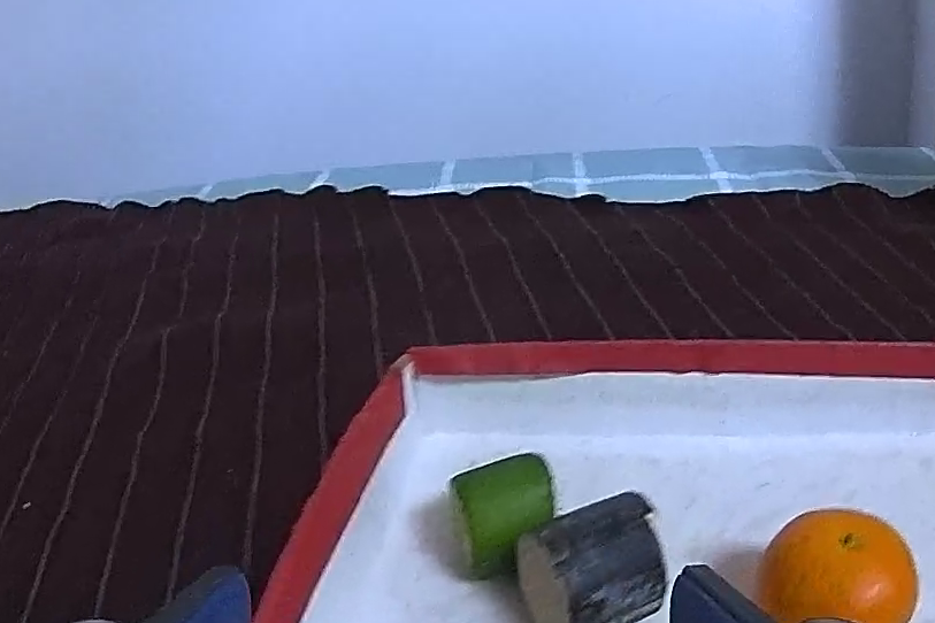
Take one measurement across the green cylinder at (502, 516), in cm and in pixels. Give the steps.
Actual span ≈ 2.6 cm
Endpoints: (459, 527), (554, 504)
Span in pixels = √((554 - 459)² + (527 - 504)²) = 98 px
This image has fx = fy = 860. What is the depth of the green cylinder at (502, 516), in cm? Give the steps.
Distance from the camera = focal length · actual span / span in pixels = 860 · 2.6 / 98 = 22.8 cm
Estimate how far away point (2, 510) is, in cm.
29.0
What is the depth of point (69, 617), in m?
0.241
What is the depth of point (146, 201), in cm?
59.5
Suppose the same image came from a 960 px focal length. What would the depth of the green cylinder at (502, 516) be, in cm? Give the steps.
Distance from the camera = focal length · actual span / span in pixels = 960 · 2.6 / 98 = 25.5 cm
